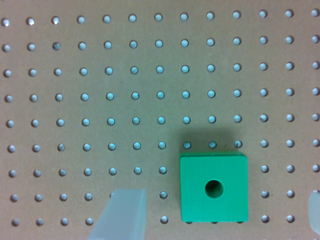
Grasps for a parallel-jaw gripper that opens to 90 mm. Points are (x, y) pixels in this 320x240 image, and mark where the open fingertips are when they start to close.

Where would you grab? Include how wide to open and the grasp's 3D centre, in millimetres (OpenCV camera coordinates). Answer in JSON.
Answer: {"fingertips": [[167, 182], [252, 182]], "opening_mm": 83, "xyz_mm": [48, 62, 300]}

